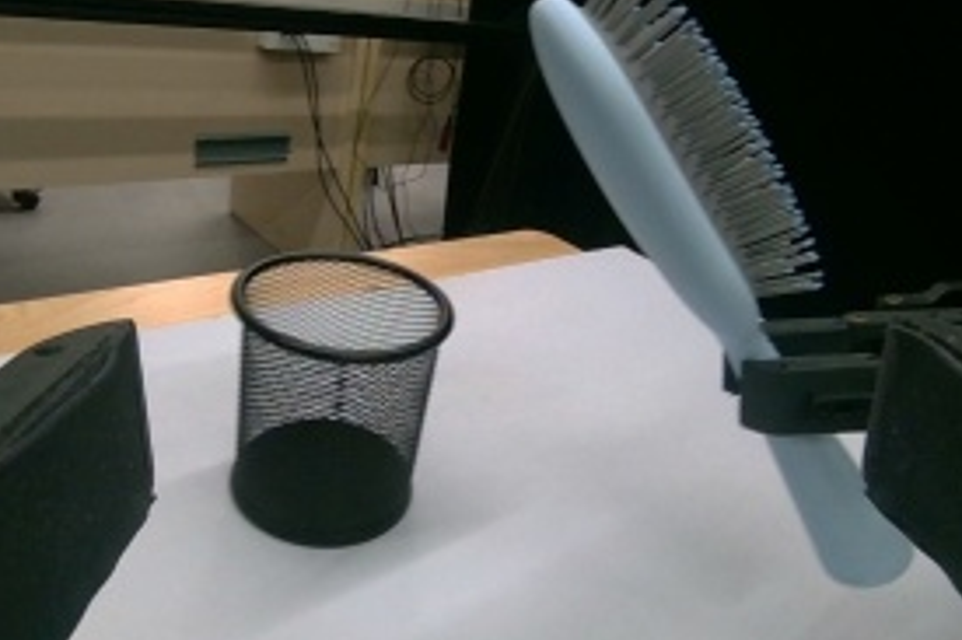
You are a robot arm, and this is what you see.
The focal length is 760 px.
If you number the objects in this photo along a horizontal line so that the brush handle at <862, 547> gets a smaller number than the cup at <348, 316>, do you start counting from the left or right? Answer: right
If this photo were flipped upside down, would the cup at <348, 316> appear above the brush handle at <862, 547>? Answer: no
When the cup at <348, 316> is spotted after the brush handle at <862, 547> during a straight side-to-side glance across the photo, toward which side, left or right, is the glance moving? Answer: left
